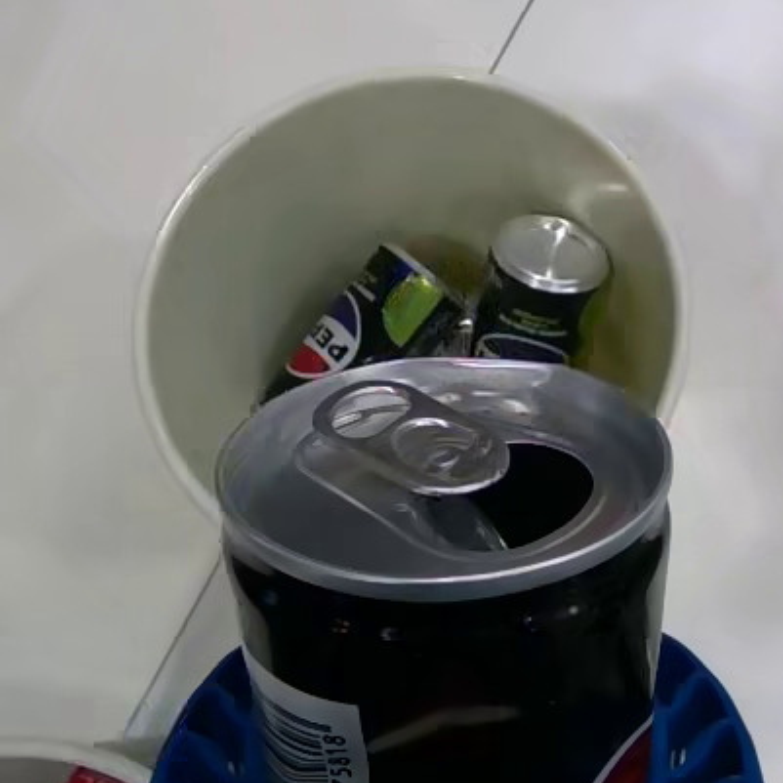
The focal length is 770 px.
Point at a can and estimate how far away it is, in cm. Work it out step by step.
Location: (537, 284)
Endpoints: (487, 279), (586, 301)
Size in pixels = √((586 − 487)² + (301 − 279)²) = 101 px
Physical size ≈ 4.3 cm
Depth = focal length × physical size / size in pixels = 770 × 4.3 / 101 = 32.8 cm
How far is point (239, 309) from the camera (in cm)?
35.5
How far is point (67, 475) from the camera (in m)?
0.501
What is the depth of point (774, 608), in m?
0.465
